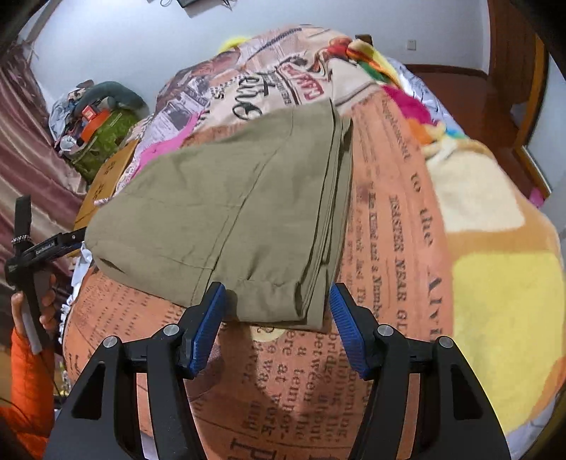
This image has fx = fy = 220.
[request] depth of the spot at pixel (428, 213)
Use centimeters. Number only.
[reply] 16.4
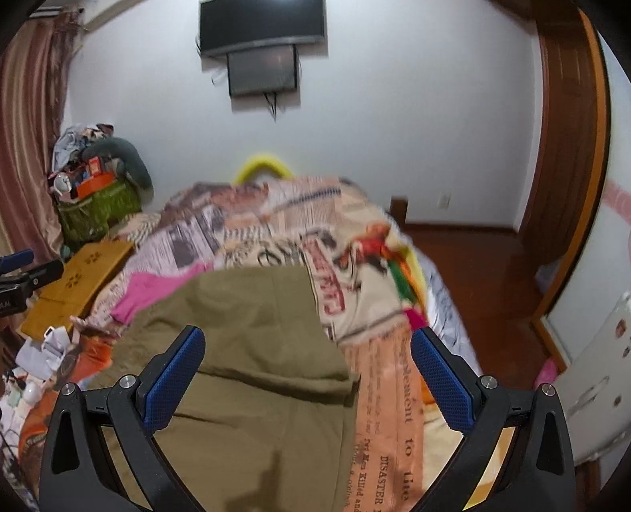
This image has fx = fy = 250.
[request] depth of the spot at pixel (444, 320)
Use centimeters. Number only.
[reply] 39.1
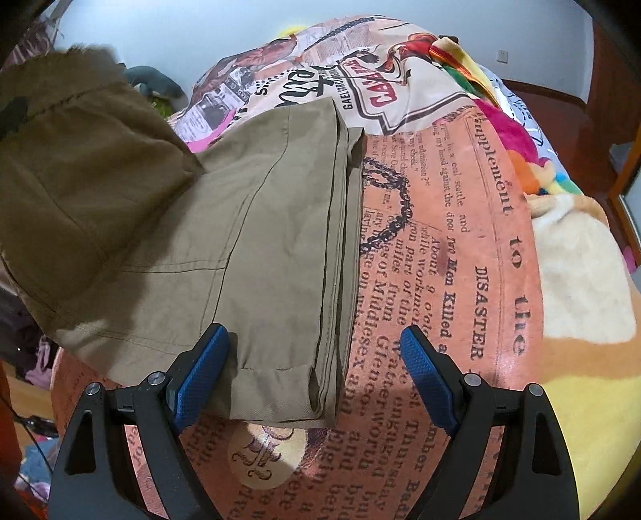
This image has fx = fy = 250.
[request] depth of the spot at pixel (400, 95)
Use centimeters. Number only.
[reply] 25.7
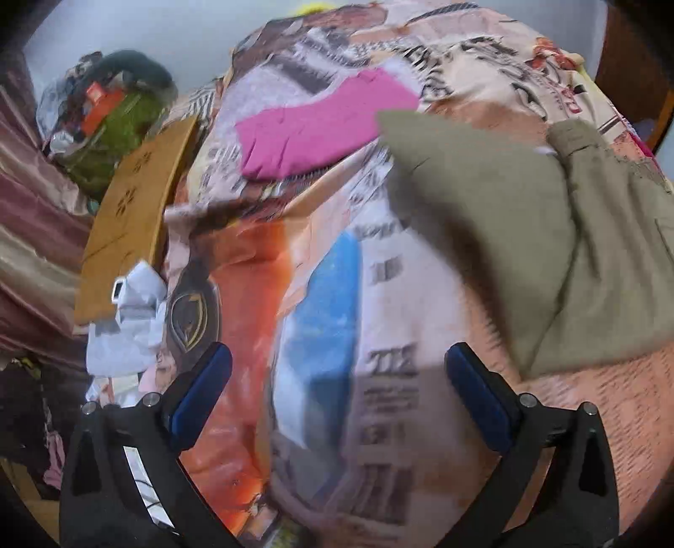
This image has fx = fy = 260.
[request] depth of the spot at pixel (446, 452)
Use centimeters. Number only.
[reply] 8.1
